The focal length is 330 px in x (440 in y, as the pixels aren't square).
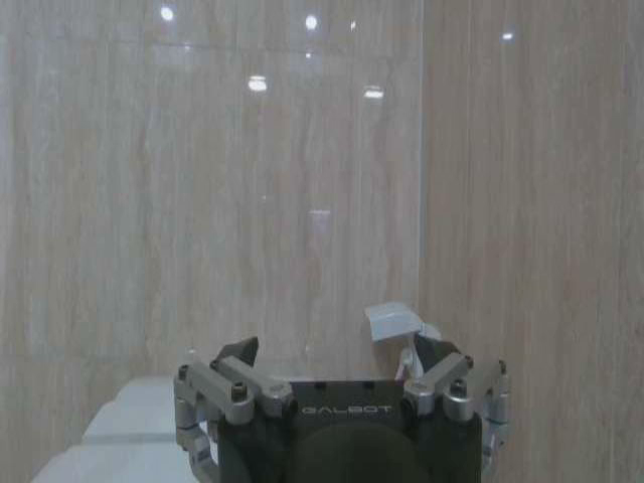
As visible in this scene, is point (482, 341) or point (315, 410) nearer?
point (315, 410)

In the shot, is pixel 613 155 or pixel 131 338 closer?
pixel 613 155

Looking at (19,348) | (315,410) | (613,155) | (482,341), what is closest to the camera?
(315,410)

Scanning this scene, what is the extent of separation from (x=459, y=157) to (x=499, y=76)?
0.146 metres

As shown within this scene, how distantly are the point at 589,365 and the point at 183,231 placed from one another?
0.803 metres

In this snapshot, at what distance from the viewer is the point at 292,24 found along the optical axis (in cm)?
83.1

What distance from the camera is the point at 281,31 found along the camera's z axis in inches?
32.66

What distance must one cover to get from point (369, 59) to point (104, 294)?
80.6cm

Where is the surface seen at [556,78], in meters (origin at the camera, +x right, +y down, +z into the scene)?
(0.284, -0.151, 0.400)

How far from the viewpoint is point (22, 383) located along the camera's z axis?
0.793 metres

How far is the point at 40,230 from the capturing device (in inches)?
31.37

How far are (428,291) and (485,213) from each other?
10.90 inches

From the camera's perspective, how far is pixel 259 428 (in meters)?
0.121

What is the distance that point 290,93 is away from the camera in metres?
0.831

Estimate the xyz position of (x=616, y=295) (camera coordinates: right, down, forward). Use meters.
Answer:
(0.283, 0.039, 0.316)

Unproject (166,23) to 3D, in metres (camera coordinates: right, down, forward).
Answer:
(-0.400, -0.411, 0.815)

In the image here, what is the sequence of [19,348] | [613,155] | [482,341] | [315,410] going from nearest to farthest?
[315,410]
[613,155]
[482,341]
[19,348]

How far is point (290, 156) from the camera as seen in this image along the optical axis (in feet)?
2.733

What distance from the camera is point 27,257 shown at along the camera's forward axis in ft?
2.609

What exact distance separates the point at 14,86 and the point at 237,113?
1.779ft

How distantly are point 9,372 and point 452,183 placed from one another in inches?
43.06

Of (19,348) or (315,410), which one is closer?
(315,410)

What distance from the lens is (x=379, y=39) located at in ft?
2.774
